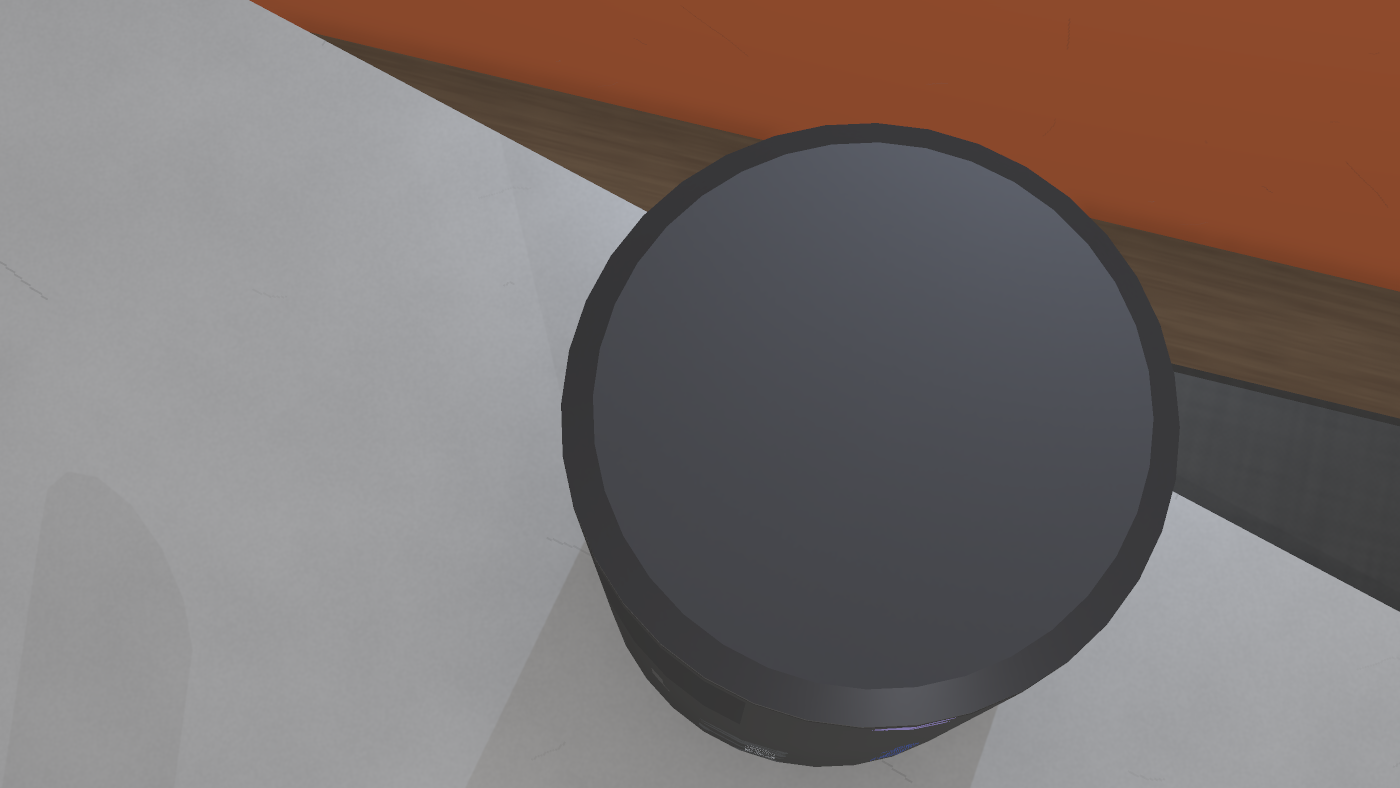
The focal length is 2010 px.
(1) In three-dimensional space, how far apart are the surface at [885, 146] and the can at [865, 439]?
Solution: 3.6 centimetres.
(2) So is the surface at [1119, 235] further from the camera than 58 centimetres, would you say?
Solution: Yes.
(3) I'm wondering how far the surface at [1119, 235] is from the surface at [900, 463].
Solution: 100.7 centimetres.
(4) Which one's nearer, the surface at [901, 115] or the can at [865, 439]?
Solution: The can at [865, 439].
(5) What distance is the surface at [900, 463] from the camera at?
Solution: 23.5 centimetres.
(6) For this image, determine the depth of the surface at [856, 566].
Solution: 23.2 centimetres.
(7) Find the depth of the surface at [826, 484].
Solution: 23.4 centimetres.
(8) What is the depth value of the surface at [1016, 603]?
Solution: 23.1 centimetres.
